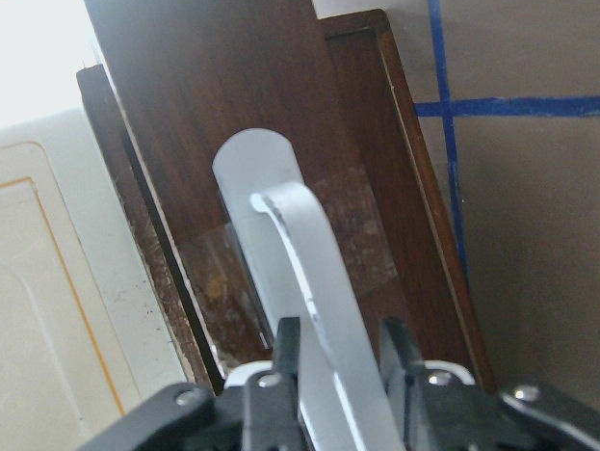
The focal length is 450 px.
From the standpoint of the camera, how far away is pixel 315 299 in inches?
5.02

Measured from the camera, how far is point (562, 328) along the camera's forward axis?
0.262 m

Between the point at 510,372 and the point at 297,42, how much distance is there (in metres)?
0.278

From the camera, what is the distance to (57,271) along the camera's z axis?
0.251 metres

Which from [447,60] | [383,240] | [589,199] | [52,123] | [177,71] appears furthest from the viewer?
[447,60]

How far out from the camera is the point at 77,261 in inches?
10.01

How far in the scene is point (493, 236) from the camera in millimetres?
289

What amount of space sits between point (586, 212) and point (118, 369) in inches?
10.45

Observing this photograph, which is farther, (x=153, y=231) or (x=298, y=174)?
(x=153, y=231)

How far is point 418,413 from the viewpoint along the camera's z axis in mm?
97

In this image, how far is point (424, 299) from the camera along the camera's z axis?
317mm

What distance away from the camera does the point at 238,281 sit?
0.515 feet

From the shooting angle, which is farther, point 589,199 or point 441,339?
point 441,339

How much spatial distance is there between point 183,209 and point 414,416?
0.313ft

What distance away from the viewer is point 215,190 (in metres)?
0.155

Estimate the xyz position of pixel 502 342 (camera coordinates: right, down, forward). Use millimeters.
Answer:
(144, 83, 318)

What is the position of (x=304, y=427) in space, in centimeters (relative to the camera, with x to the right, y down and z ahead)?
(0.2, 7.4, 16.6)

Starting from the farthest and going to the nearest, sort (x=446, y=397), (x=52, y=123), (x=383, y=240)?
1. (x=52, y=123)
2. (x=383, y=240)
3. (x=446, y=397)

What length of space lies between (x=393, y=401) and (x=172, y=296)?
16.7 centimetres

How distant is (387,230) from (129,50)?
20.8 centimetres

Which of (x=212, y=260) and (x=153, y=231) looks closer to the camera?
(x=212, y=260)

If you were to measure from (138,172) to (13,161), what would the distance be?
6.4 centimetres

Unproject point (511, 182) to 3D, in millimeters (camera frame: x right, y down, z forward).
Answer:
(123, -25, 259)
